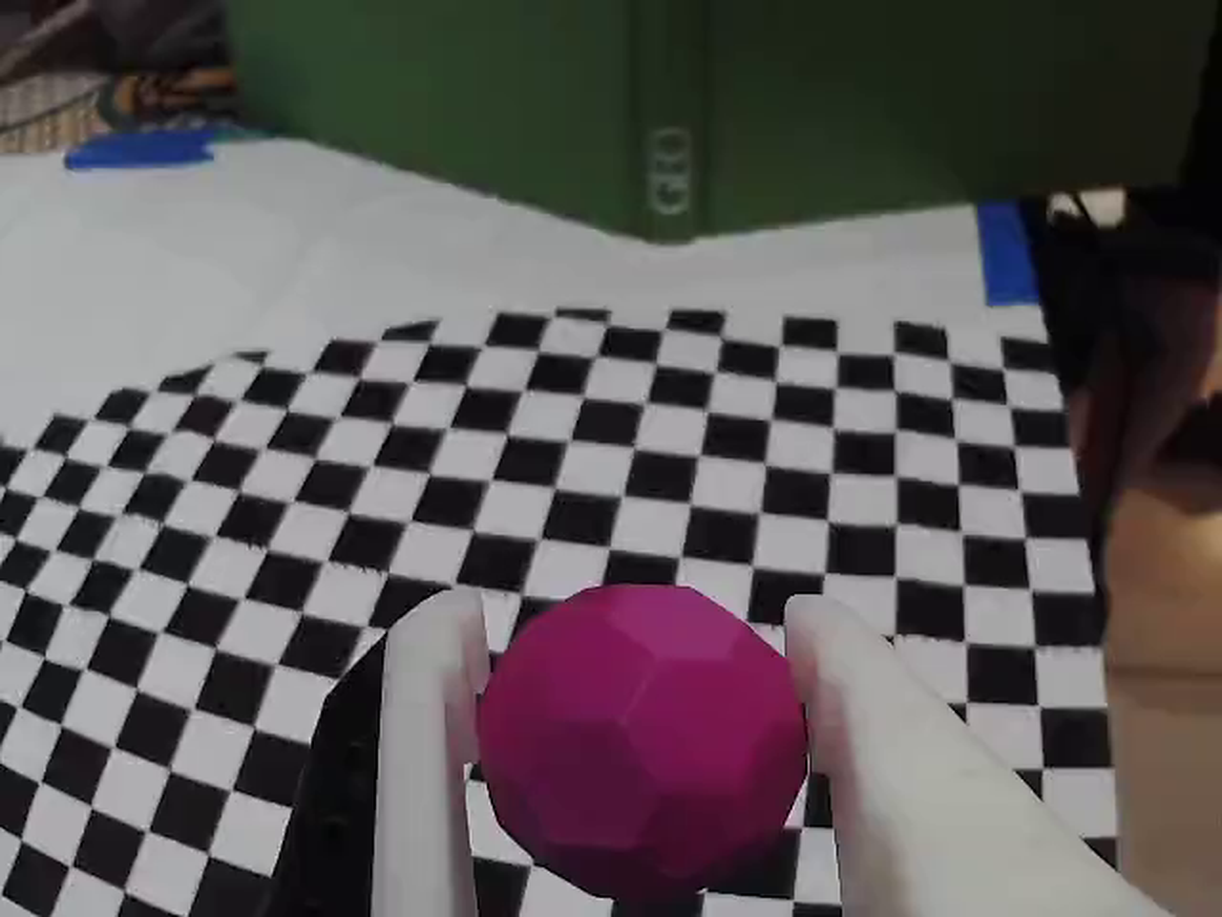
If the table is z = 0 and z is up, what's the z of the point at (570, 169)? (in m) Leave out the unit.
0.025
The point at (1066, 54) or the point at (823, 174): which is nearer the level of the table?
point at (823, 174)
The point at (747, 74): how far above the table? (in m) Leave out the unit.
0.073
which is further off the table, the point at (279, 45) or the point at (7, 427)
point at (279, 45)
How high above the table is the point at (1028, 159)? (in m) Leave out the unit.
0.023
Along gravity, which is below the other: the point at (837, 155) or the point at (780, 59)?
point at (837, 155)
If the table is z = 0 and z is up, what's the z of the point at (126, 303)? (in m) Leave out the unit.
0.000
